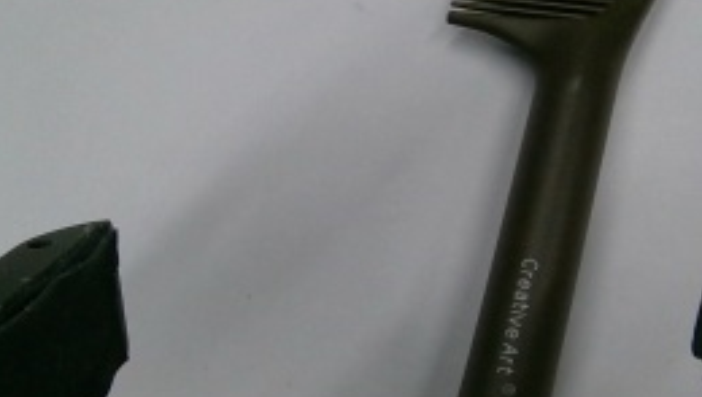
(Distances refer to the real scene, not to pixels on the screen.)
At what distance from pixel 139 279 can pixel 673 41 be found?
15.2cm

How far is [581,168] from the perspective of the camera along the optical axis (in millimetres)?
134

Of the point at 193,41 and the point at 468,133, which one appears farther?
the point at 193,41

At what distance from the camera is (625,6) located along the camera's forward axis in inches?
5.69

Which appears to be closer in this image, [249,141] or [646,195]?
[646,195]

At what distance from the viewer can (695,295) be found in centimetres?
13.1

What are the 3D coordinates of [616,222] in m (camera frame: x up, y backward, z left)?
(-0.006, -0.139, -0.064)

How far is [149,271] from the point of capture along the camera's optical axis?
6.21 inches

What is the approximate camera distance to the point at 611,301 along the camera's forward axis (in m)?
0.134

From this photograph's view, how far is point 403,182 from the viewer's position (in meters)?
0.152

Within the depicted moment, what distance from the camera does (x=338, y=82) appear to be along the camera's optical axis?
0.163 m

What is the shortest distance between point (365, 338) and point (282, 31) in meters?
0.090

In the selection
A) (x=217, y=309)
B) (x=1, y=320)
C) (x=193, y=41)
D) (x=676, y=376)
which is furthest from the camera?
(x=193, y=41)

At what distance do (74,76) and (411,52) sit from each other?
101 millimetres

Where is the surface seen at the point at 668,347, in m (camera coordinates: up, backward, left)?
(-0.034, -0.129, -0.072)

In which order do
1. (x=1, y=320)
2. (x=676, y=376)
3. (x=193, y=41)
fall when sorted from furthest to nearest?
(x=193, y=41) > (x=676, y=376) > (x=1, y=320)

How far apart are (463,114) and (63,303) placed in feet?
0.355

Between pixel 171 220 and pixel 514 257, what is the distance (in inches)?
3.59

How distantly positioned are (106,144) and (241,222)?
0.049m

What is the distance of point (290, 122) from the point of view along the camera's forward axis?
0.162 meters

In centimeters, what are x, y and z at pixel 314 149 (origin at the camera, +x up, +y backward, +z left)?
(1.3, -15.9, 1.0)

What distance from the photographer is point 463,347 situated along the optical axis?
0.450ft

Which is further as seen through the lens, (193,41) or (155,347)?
(193,41)
